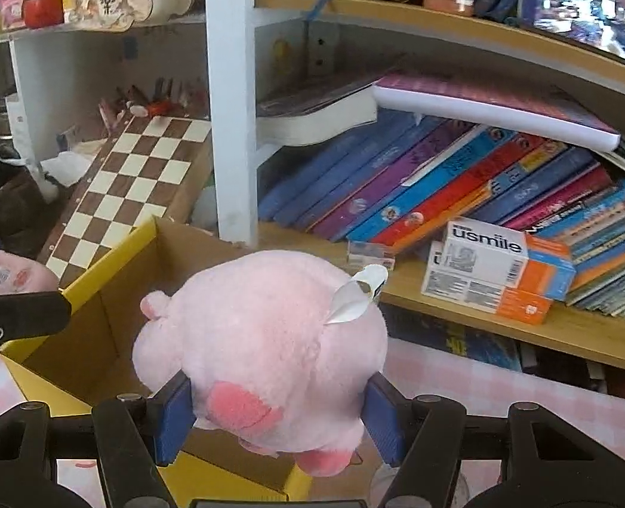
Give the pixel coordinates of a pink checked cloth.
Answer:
(610, 420)

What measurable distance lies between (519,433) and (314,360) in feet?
0.186

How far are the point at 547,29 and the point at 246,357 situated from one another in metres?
0.374

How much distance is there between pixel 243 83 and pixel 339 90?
104mm

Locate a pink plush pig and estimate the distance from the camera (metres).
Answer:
(268, 353), 0.112 metres

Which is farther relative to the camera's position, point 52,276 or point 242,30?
point 242,30

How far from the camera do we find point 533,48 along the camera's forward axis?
0.298 metres

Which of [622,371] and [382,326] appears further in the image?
[622,371]

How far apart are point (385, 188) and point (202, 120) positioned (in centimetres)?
23.1

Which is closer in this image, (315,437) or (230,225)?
(315,437)

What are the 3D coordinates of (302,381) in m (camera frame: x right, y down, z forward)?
(-0.002, 0.033, 0.112)

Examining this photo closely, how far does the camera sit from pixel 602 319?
18.01 inches

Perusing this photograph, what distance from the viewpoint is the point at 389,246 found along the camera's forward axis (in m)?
0.513

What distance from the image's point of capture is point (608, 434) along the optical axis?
1.207 ft

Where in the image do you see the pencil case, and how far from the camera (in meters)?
(11, 275), 0.166 meters

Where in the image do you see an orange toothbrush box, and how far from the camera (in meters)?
[495, 269], 0.426 meters

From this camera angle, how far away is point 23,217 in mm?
450

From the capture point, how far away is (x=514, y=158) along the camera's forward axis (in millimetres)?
421

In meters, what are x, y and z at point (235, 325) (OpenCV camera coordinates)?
(-0.021, 0.019, 0.117)

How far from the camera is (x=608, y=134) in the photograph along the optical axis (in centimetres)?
29.0

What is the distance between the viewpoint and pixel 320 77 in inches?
23.89
